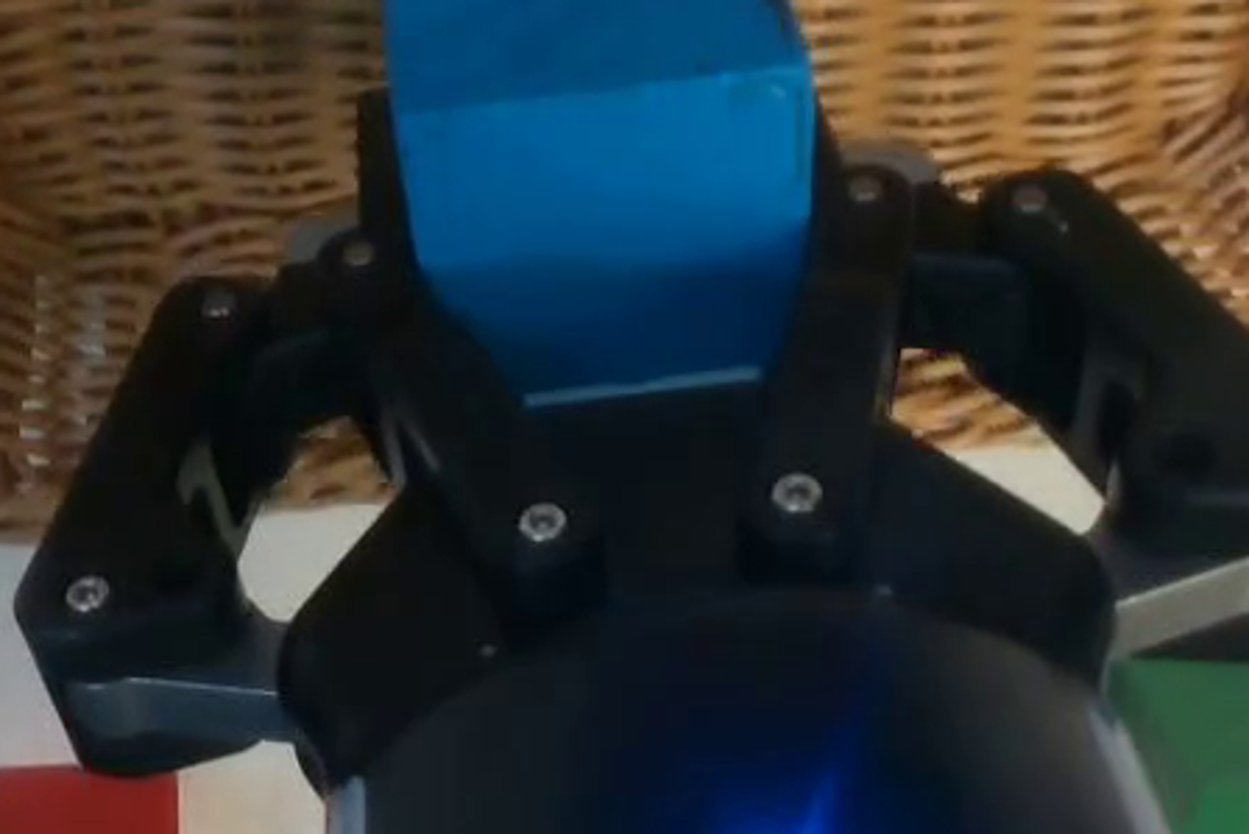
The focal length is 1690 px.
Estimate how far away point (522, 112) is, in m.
0.164
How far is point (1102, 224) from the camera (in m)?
0.174
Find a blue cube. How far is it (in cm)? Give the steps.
Pixel: (603, 96)
Edges: (402, 167), (812, 115)
Apparent span = sqrt((812 - 402)^2 + (167 - 115)^2) = 413 px
True span ≈ 4.0 cm
Depth = focal length * true span / apparent span = 1690 * 4.0 / 413 = 16.4 cm
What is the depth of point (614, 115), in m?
0.164
